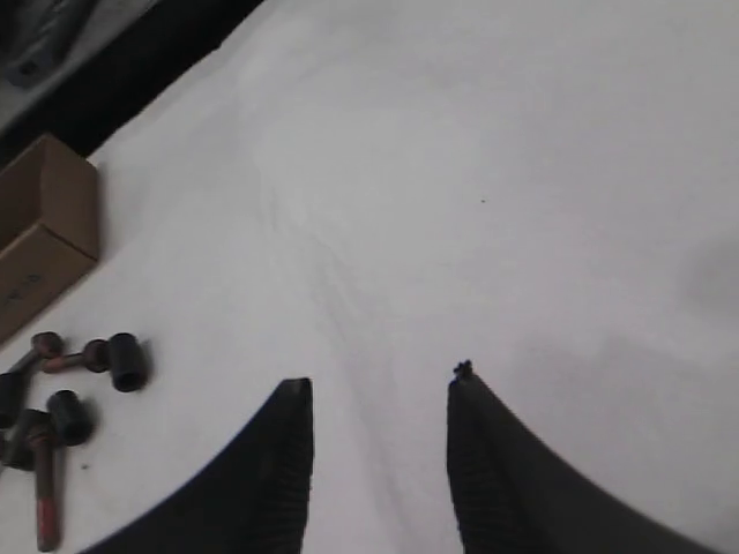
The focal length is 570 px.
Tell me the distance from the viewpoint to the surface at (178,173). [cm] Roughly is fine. It's about 44 cm away.
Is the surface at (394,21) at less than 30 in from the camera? Yes
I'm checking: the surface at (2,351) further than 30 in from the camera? No
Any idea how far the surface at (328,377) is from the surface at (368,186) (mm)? Just about 117 mm.
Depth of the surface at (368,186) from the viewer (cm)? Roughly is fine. About 33 cm from the camera.
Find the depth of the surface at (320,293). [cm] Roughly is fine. Its depth is about 29 cm.
